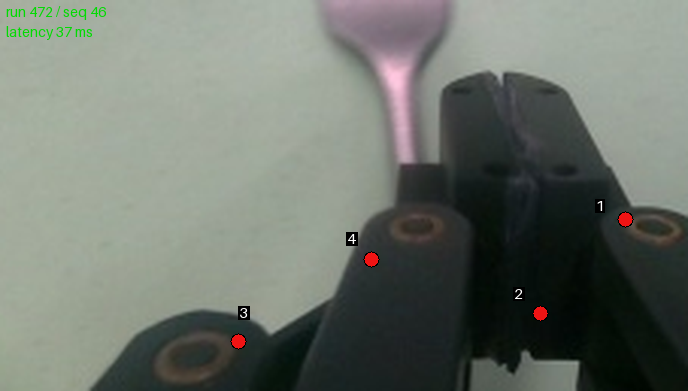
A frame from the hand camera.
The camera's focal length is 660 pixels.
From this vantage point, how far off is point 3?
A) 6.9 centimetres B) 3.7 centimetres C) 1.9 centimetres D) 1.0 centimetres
A
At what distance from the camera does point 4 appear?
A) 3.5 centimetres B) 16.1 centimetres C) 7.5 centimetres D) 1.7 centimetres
C
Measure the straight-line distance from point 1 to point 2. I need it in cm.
1.7 centimetres
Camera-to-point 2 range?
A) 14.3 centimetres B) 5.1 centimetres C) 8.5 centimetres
C
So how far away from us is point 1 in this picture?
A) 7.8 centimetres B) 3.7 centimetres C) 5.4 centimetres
A
